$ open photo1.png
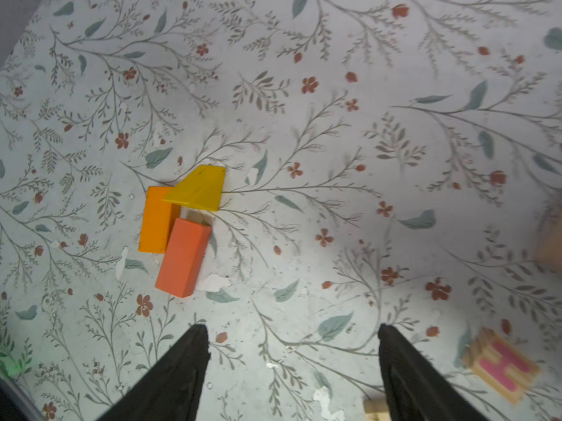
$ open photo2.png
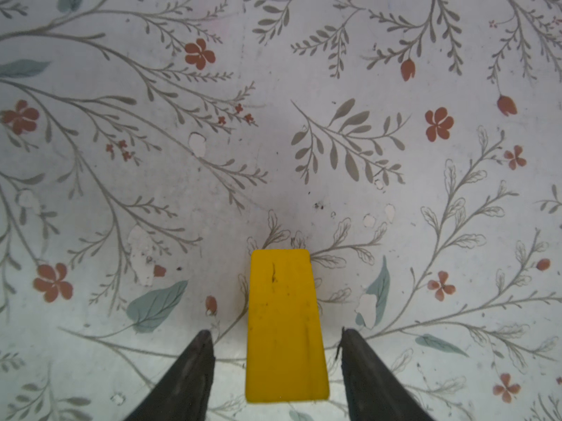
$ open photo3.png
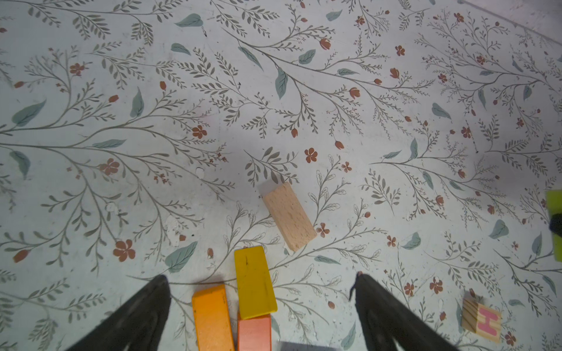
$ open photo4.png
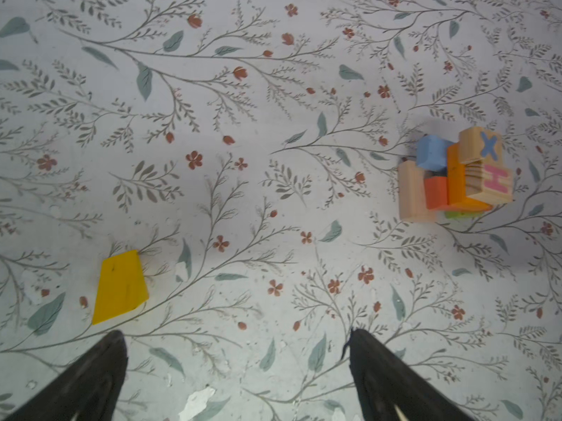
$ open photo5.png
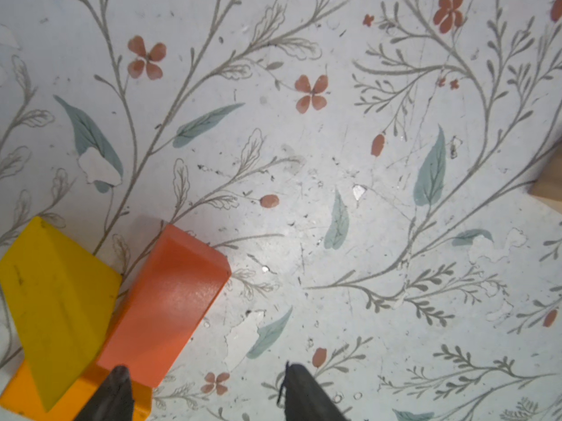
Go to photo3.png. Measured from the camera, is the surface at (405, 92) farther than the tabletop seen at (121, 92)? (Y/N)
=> Y
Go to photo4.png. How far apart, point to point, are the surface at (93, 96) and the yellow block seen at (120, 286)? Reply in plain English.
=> Around 171 mm.
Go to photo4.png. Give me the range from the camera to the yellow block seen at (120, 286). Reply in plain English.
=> Roughly 157 mm.
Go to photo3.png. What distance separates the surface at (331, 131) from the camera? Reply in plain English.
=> It's roughly 242 mm from the lens.
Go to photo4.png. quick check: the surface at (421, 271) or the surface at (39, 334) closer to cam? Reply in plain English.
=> The surface at (39, 334).
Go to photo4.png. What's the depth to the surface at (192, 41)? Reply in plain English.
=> It's roughly 240 mm from the lens.
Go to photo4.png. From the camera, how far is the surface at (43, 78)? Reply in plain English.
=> Somewhere near 186 mm.
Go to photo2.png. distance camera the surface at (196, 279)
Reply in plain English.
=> I'd estimate 118 mm.
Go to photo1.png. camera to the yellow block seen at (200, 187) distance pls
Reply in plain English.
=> Close to 205 mm.
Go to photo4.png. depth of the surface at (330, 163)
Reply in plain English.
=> That's 263 mm.
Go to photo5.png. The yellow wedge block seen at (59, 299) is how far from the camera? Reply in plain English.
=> That's 88 mm.
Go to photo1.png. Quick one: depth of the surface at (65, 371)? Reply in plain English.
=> Estimated at 241 mm.
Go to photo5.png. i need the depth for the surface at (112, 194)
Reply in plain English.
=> Roughly 106 mm.
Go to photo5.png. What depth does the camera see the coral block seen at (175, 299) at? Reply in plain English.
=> 112 mm or so.
